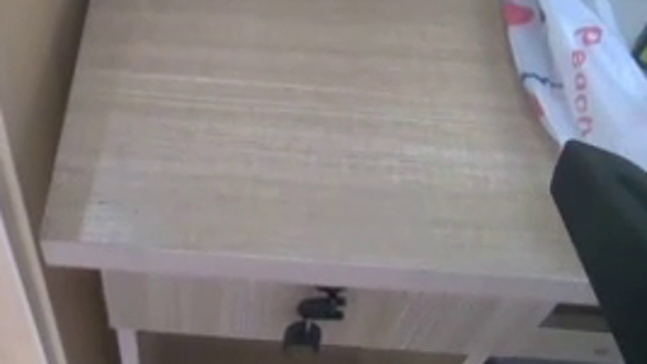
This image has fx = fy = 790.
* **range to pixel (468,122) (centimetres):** 53.8
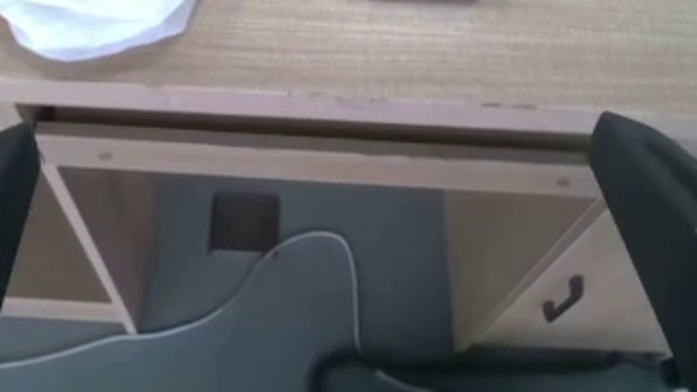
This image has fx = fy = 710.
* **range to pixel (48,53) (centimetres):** 43.4
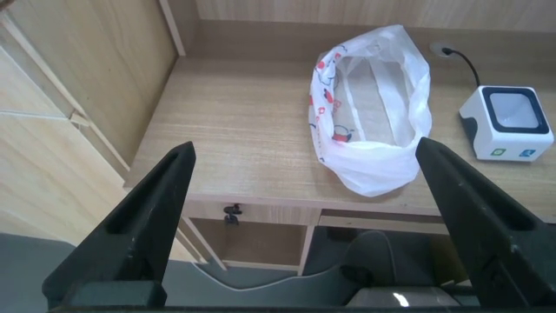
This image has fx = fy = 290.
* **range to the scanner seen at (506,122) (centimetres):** 44.8
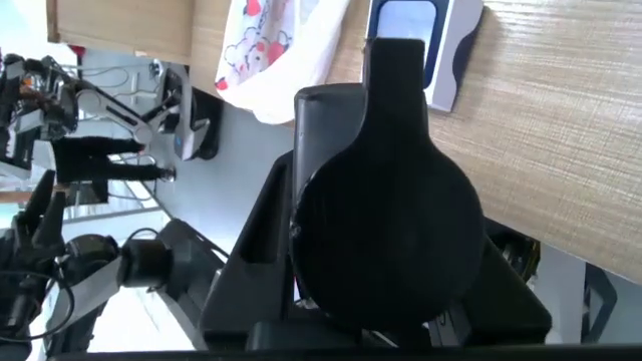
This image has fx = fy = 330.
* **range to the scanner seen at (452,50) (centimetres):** 30.2
